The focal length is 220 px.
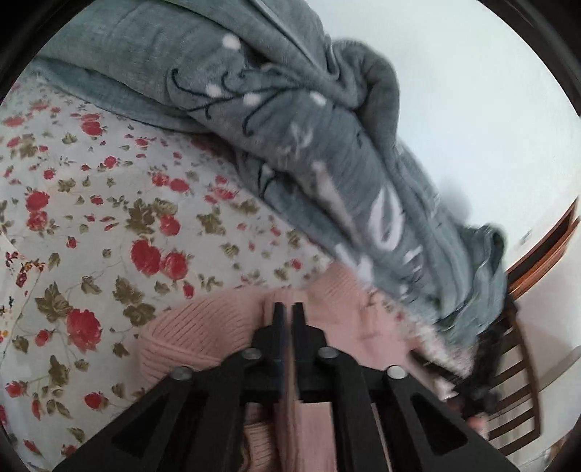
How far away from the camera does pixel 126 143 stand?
0.14 metres

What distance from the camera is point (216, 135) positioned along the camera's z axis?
25.2 cm

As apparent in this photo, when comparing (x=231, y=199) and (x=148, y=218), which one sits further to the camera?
(x=231, y=199)

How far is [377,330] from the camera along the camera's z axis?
235 millimetres

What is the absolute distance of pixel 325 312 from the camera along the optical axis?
0.603 ft

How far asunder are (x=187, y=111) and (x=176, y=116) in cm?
2.8

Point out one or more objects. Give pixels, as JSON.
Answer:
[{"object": "chair", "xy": [523, 349]}]

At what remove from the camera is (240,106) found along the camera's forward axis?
0.525 feet

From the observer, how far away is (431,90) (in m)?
0.38

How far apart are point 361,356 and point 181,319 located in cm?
16.3

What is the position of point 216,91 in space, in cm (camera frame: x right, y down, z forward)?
(-6.0, -13.7, 14.8)

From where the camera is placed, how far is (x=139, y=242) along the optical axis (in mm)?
119

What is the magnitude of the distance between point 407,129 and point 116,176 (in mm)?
641

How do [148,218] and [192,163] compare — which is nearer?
[148,218]

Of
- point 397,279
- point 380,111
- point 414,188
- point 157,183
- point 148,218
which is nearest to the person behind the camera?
point 148,218

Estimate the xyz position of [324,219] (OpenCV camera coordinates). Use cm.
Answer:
(4.4, -3.9, 25.8)

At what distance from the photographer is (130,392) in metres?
0.07

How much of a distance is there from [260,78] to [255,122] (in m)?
0.04
